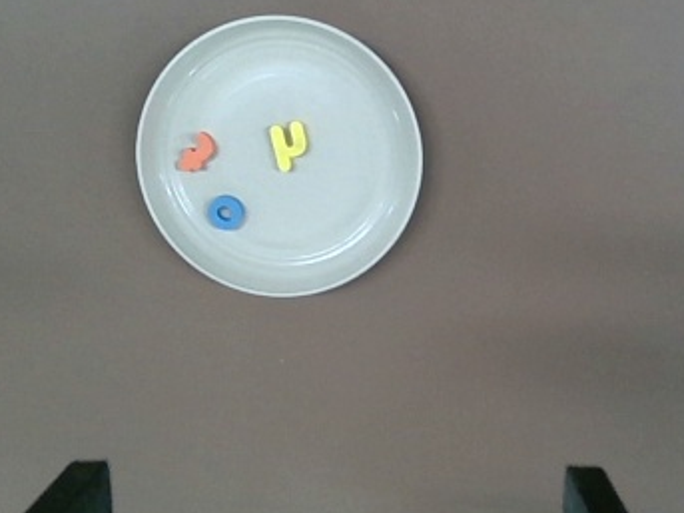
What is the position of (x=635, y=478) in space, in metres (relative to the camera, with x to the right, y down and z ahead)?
(0.237, 0.179, 0.620)

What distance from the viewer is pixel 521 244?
0.571 meters

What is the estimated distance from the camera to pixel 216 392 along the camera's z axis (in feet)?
2.035

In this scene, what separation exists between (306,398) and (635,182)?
300 millimetres

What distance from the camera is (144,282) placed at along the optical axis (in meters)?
0.598

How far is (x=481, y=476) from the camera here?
628mm

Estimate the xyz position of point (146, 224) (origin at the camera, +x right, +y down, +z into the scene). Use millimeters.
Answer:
(-144, -25, 584)

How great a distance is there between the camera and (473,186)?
561mm

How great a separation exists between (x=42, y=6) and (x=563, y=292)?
1.411ft

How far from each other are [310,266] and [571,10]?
26.2cm

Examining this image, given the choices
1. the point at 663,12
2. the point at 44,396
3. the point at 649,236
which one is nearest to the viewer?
the point at 663,12

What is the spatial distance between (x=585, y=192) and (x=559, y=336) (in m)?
0.114

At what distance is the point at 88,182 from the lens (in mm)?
578

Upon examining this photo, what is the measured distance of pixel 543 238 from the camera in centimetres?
56.8

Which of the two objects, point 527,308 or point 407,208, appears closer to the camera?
point 407,208

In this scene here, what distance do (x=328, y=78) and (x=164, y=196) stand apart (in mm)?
144

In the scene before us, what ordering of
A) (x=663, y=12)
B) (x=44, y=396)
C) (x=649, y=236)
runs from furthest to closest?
(x=44, y=396) → (x=649, y=236) → (x=663, y=12)

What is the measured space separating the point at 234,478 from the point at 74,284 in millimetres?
199

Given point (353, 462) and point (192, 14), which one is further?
point (353, 462)

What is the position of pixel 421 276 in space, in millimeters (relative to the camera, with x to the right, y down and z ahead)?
(61, 14, 583)

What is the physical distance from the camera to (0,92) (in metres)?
0.563

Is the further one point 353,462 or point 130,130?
point 353,462

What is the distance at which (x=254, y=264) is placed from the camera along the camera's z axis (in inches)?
22.73
